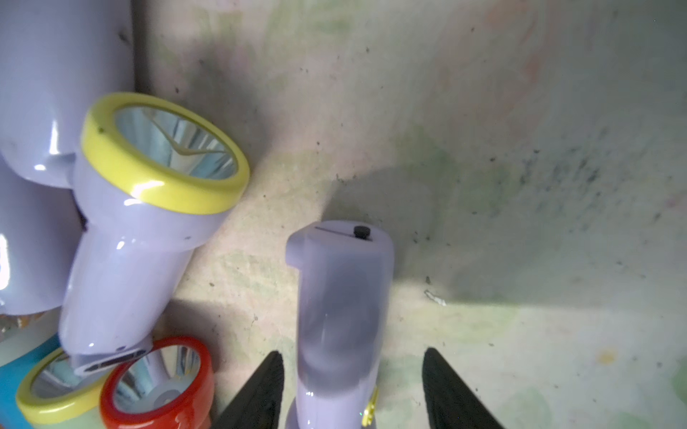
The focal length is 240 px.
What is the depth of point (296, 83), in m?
0.095
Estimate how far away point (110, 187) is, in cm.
6.9
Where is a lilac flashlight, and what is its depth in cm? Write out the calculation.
Position in the image: (342, 308)
Endpoints: (297, 324), (384, 325)
Apparent span = √((384 − 297)² + (325 − 324)²) = 87 px
Actual span ≈ 3.1 cm
Depth = focal length × actual span / apparent span = 240 × 3.1 / 87 = 8.6 cm
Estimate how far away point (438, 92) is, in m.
0.090
